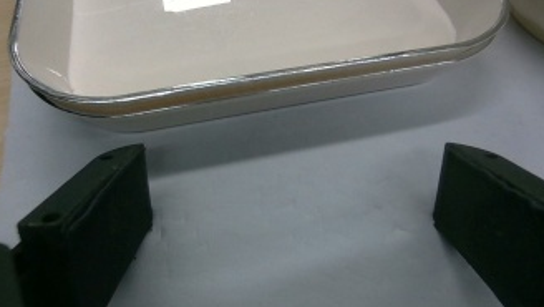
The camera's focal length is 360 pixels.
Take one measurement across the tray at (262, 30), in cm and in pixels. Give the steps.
Real size ≈ 13.7 cm
Edge pixels: (14, 33), (495, 33)
Apparent size = 495 - 14 = 481 px
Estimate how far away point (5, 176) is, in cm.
10.7
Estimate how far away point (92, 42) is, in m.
0.130
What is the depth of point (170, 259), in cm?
9.5
